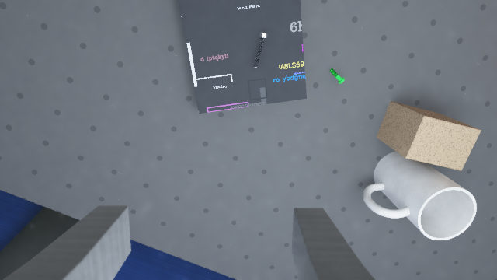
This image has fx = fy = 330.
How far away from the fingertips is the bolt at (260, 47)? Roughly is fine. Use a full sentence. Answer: The distance separating the bolt at (260, 47) from the fingertips is 303 mm.
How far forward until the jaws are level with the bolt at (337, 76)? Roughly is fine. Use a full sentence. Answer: The axial distance from the jaws to the bolt at (337, 76) is 333 mm.
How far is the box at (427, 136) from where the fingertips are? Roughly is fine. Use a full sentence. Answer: The Euclidean distance from the gripper fingertips to the box is 349 mm.
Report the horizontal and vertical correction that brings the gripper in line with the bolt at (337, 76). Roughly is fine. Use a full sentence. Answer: Depth aside, aligning with the bolt at (337, 76) needs a move of 123 mm right and 34 mm up.
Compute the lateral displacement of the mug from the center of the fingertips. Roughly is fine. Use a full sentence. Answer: To line the gripper up with the mug, it needs to move 204 mm right.
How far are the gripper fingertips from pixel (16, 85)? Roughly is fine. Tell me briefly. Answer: Distance from the fingertips to pixel (16, 85): 408 mm.
